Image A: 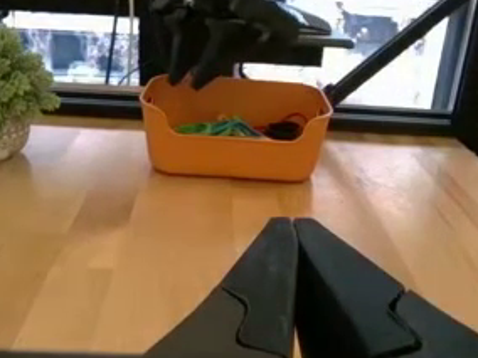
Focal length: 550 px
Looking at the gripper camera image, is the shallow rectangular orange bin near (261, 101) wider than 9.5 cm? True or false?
True.
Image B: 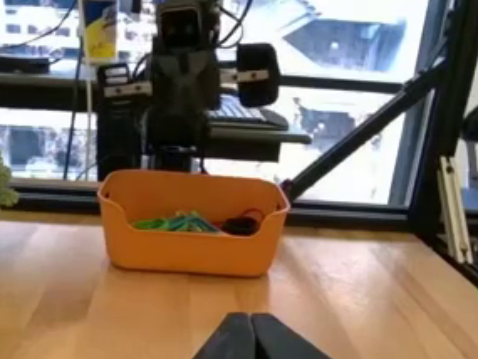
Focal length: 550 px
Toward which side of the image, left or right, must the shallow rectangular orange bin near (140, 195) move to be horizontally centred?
Right.
